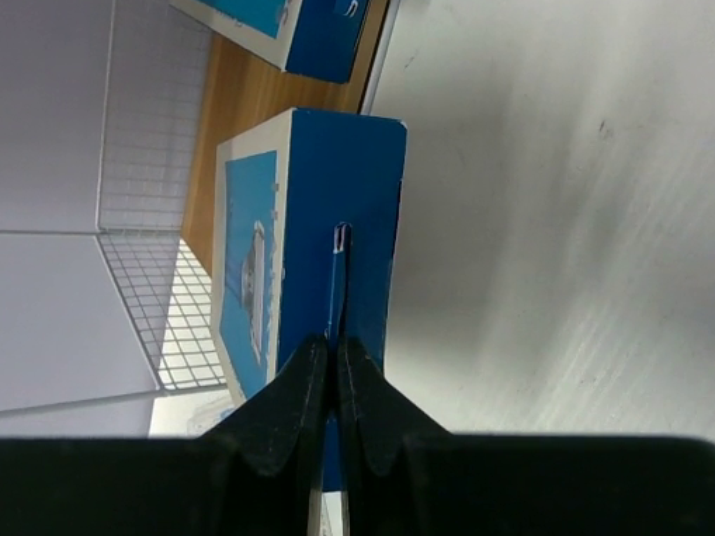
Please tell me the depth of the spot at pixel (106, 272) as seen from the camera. 0.480 m.
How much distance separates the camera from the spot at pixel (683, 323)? 0.162 m.
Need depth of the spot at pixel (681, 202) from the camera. 0.161 m.
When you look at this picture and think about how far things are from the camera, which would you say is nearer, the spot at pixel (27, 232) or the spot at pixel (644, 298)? The spot at pixel (644, 298).
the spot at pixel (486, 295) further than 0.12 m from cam Yes.
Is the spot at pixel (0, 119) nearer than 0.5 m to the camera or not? Yes.
